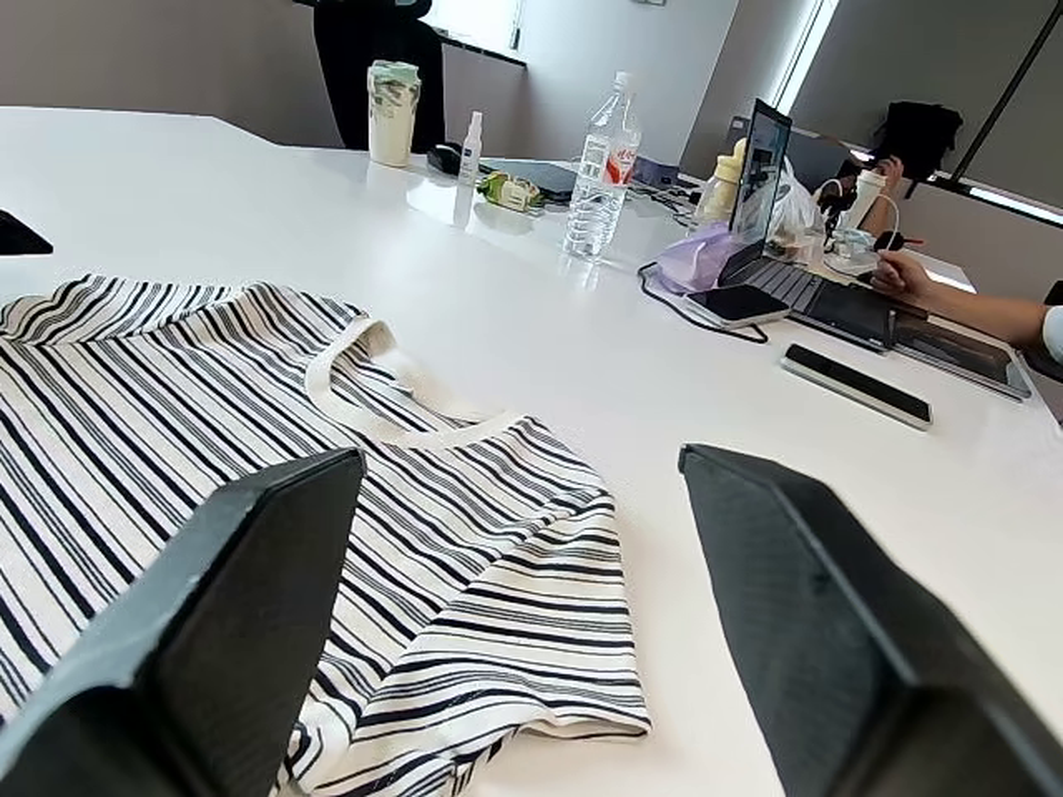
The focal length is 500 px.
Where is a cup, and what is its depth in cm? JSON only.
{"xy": [394, 113], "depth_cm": 88.4}
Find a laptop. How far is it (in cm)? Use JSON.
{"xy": [756, 166], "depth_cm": 82.0}
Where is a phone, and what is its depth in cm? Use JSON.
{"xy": [856, 387], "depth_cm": 55.9}
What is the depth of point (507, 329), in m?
0.505
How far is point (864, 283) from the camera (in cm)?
111.3
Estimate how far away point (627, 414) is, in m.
0.427
